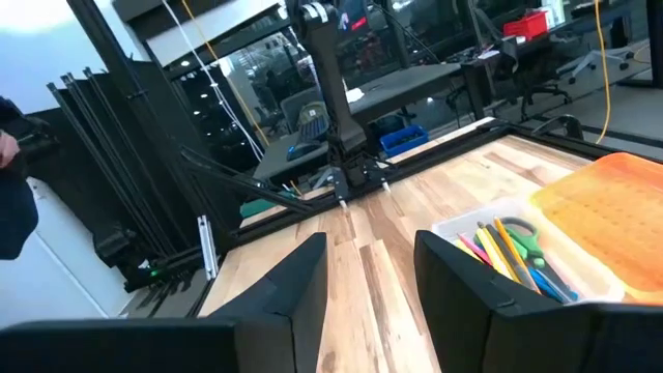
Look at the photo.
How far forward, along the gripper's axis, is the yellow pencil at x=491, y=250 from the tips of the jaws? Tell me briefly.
The gripper's remaining advance to be level with the yellow pencil at x=491, y=250 is 25.6 centimetres.
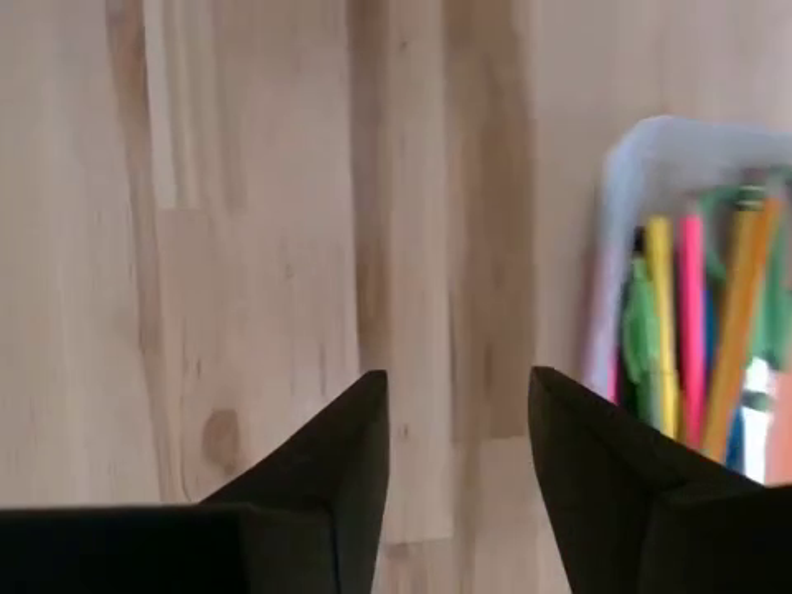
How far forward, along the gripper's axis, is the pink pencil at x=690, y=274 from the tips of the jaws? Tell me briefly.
The gripper's remaining advance to be level with the pink pencil at x=690, y=274 is 14.1 centimetres.
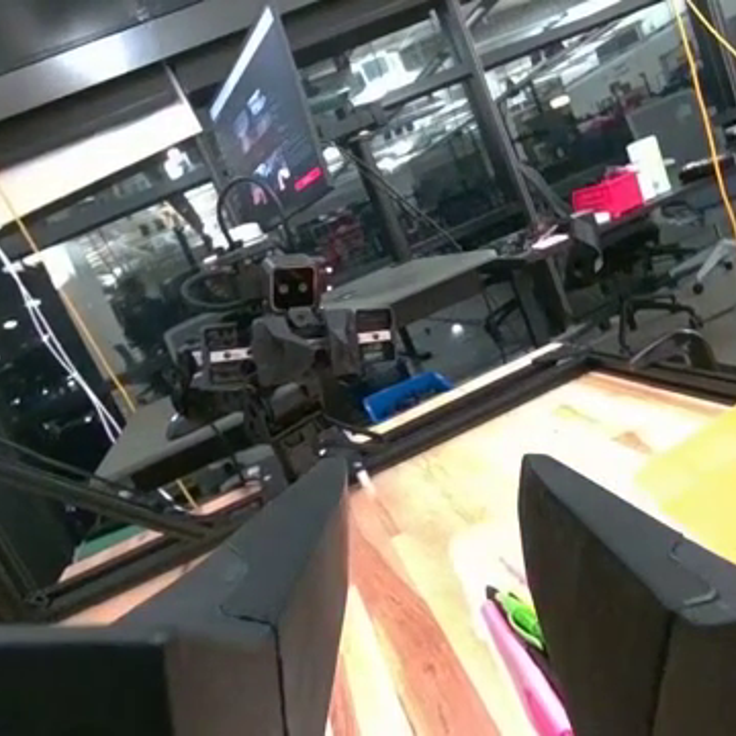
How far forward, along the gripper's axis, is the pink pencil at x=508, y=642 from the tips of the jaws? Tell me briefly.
The gripper's remaining advance to be level with the pink pencil at x=508, y=642 is 21.7 centimetres.
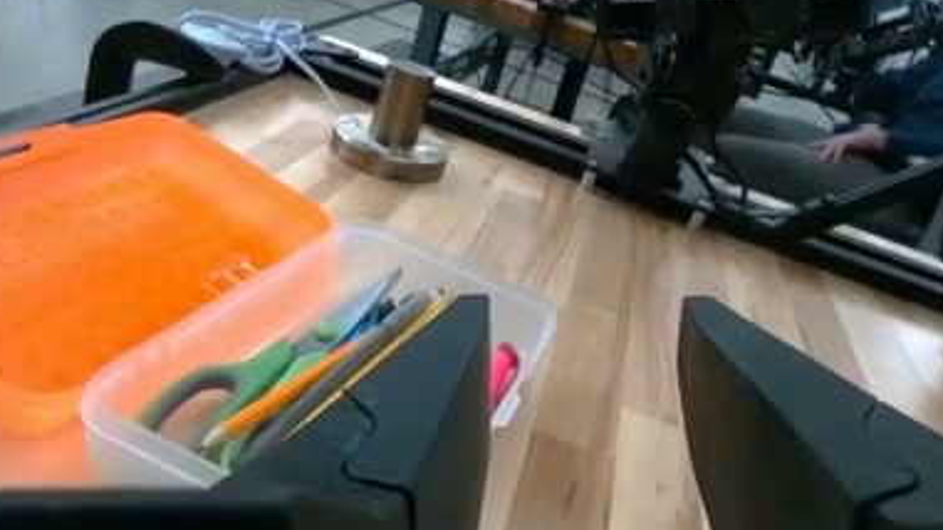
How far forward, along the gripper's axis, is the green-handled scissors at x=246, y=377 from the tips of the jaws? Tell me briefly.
The gripper's remaining advance to be level with the green-handled scissors at x=246, y=377 is 19.3 centimetres.
